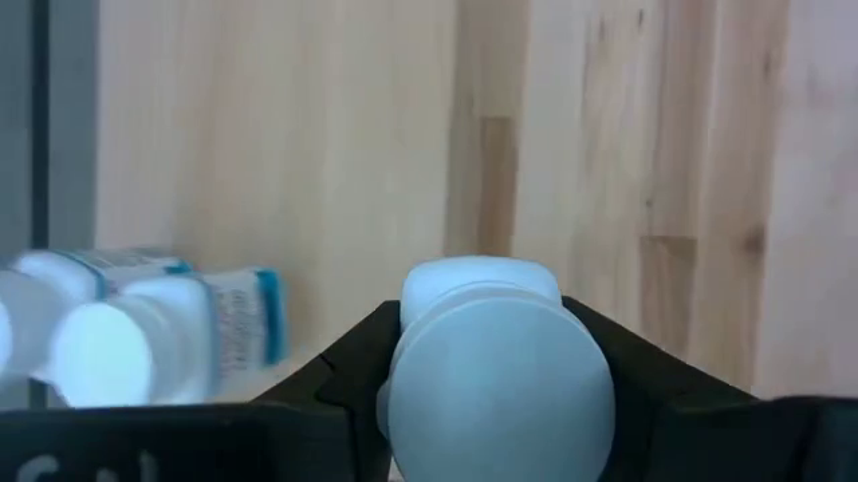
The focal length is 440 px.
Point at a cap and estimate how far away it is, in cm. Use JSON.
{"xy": [114, 350], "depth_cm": 13.8}
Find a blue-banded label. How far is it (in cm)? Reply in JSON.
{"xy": [121, 267], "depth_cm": 18.5}
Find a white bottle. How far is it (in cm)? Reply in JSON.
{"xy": [170, 346], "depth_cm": 14.4}
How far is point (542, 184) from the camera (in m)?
0.333
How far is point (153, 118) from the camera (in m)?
0.230
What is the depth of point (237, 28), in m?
0.218
